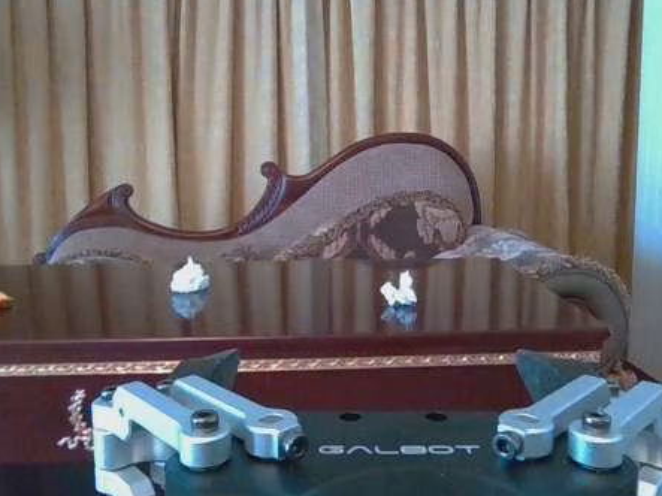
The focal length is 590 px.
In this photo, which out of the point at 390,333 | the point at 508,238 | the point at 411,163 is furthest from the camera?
the point at 411,163

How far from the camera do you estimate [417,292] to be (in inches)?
33.34

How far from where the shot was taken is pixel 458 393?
68.7cm

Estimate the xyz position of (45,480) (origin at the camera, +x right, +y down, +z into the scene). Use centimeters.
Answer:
(-54.1, 44.1, 113.7)

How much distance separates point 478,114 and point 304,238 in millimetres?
1225

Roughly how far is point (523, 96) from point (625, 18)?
610 millimetres

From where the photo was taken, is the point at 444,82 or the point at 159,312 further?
the point at 444,82

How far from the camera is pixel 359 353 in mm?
678

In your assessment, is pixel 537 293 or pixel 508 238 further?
pixel 508 238

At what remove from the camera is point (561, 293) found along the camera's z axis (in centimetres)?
143.6

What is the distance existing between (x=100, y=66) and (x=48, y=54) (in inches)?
9.32

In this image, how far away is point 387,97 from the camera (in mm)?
2780

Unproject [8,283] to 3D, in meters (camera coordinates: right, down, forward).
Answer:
(-0.513, 0.055, 0.946)

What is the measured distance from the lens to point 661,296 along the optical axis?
226.0cm

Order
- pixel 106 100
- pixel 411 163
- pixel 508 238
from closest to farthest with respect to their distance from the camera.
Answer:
pixel 508 238, pixel 411 163, pixel 106 100

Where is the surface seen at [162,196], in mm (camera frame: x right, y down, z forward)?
(-787, -243, 2760)

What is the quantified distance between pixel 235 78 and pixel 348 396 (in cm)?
230.3

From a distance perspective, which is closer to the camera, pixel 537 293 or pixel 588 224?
pixel 537 293

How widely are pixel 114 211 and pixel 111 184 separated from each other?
58.6 centimetres

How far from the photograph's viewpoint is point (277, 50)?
8.796 feet

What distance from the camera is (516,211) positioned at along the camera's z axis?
2875mm

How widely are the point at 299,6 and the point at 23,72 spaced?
4.268 feet

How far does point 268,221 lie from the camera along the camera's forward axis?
2.276 meters
